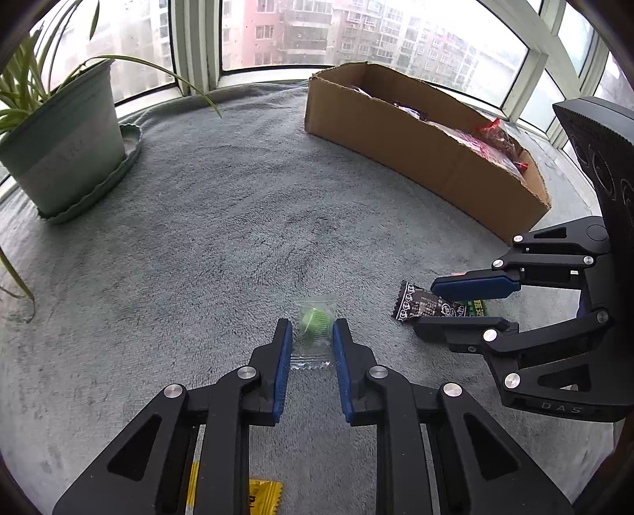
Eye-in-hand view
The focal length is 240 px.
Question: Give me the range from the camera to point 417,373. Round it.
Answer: 5 inches

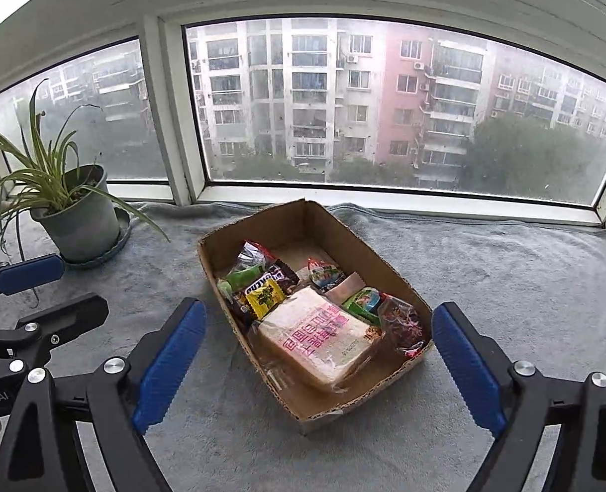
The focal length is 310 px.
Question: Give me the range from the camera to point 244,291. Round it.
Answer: 13 inches

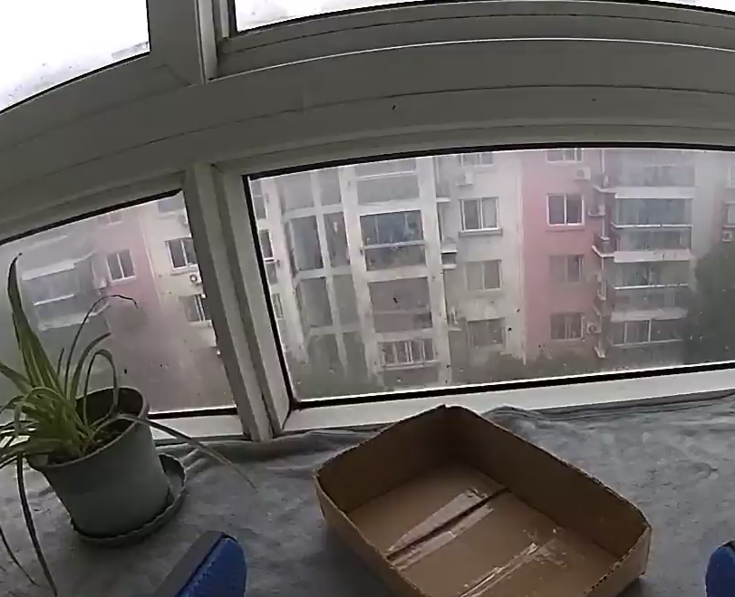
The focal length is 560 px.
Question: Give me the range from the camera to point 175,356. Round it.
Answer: 27 inches

